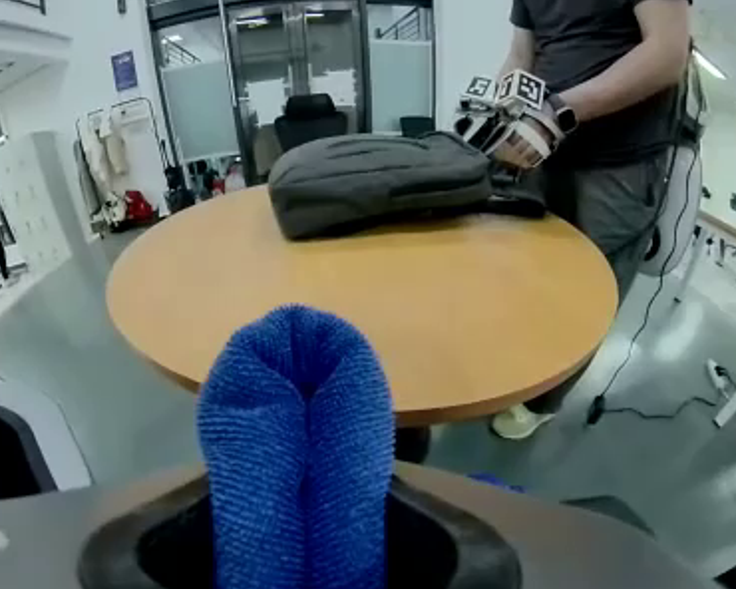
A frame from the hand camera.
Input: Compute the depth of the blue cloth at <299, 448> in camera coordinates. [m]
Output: 0.08 metres
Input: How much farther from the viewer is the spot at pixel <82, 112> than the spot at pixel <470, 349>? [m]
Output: 1.97 metres
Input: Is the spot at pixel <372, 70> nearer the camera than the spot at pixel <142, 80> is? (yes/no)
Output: no
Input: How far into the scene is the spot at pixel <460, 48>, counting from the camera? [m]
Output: 3.23 metres
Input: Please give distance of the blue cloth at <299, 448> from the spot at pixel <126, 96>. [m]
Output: 4.35 metres
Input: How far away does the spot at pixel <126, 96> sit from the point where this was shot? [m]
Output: 2.45 metres
